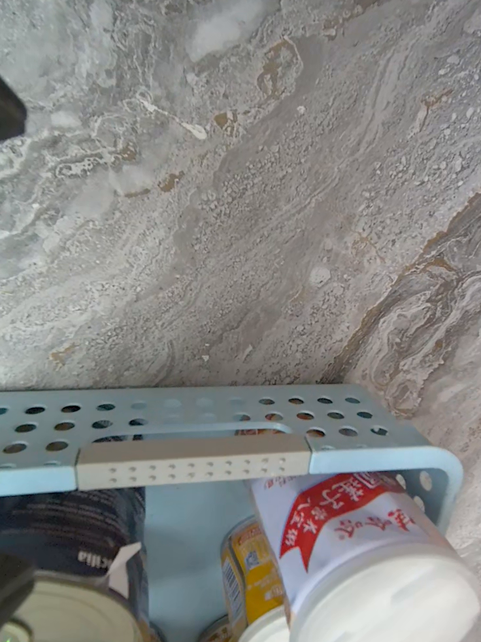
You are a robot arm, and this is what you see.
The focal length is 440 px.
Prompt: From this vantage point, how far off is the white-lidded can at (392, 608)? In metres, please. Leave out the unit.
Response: 0.137

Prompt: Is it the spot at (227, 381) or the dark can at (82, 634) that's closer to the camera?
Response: dark can at (82, 634)

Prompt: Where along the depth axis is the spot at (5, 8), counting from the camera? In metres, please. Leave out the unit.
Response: 0.171

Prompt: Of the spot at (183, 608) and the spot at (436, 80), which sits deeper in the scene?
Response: spot at (183, 608)

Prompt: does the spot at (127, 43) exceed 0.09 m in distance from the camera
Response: yes

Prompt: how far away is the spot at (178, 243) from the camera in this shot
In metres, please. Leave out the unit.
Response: 0.209

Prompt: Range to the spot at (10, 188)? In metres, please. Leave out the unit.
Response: 0.192

